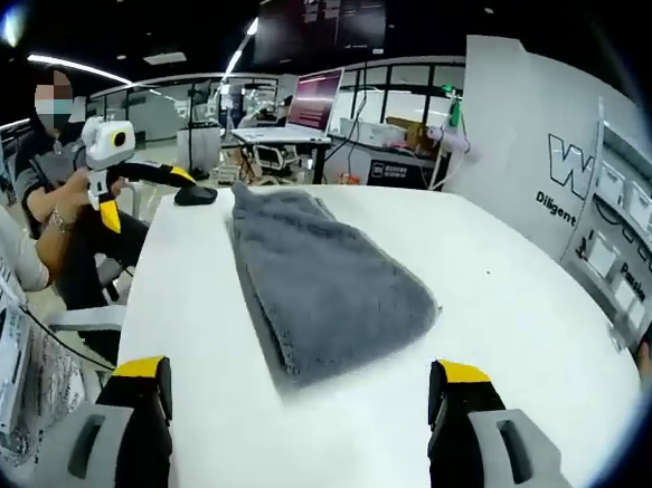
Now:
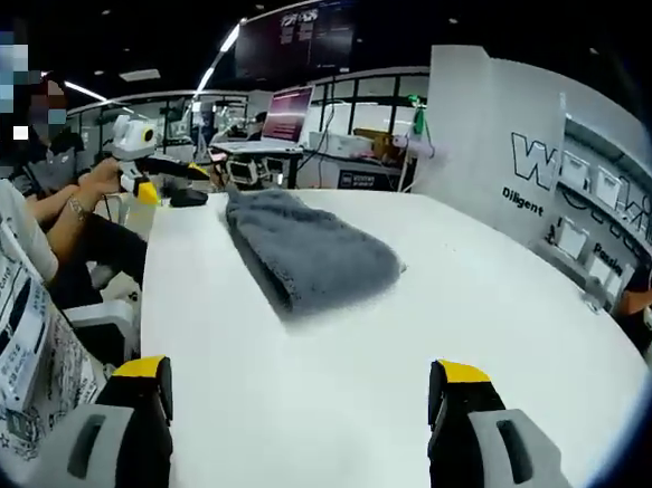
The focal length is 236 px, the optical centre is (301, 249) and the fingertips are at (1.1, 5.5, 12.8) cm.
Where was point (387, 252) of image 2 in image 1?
[422, 298]
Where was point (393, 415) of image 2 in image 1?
out of view
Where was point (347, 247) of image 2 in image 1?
[370, 284]
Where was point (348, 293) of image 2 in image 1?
[365, 354]
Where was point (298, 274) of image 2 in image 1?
[301, 333]
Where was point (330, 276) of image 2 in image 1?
[344, 335]
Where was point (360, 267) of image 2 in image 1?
[384, 319]
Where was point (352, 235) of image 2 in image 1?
[379, 264]
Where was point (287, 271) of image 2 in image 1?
[288, 331]
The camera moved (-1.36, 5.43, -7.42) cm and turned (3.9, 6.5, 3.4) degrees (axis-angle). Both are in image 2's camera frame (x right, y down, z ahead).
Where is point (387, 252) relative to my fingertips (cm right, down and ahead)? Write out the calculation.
Match in image 1: (422, 298)
Lens distortion: large, but it has little effect on this depth
With the camera's turn undone = (422, 298) rotated by (-3.9, -6.5, -3.4) degrees = (394, 306)
Shift in y = 306 - 252 = 54 px
Pixels from centre = 306 - 249 = 57 px
Depth = (focal length · move down - pixels from centre · move ahead) / shift = (236 · 5.43 - 57 · (-7.42)) / 54 = (1281.48 - (-422.94)) / 54 = 1704.42 / 54 = 31.6 cm
Right of the camera ≈ 12.0 cm
Down from the camera ≈ 0.5 cm
Offset = (right, down, depth) - fingertips = (12.0, 0.5, 31.6) - (1.1, 5.5, 12.8) = (10.9, -5.0, 18.8) cm
Would the fingertips close on that exact spot? no
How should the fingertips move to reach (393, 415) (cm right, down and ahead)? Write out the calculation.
Match in image 1: out of view, so can't triangulate
Depth by eye ≈ 14.2 cm
Right of the camera ≈ 7.3 cm
Down from the camera ≈ 13.2 cm
Offset = (right, down, depth) - fingertips = (7.3, 13.2, 14.2) - (1.1, 5.5, 12.8) = (6.2, 7.7, 1.4) cm
Would the fingertips close on that exact spot? no
